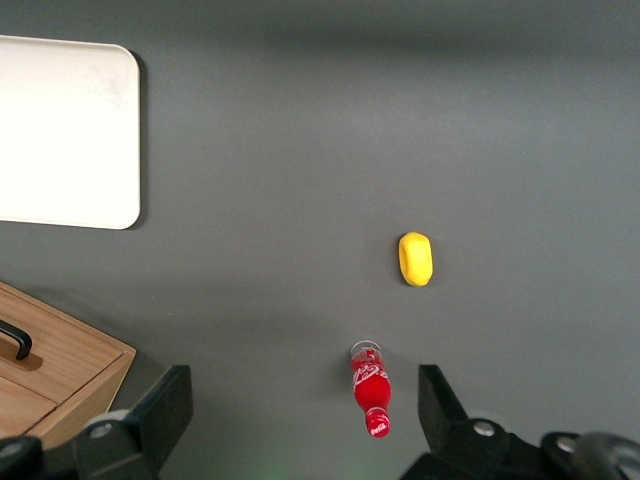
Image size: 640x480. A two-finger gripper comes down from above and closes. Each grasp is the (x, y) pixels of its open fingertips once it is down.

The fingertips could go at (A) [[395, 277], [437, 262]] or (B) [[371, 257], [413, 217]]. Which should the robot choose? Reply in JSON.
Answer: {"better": "A", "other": "slips"}

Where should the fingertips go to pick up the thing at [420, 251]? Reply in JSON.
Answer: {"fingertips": [[393, 259], [434, 254]]}

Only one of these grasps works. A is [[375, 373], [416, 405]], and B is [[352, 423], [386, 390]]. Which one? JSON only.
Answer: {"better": "B", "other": "misses"}

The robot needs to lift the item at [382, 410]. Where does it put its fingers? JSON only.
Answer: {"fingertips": [[356, 411], [393, 403]]}

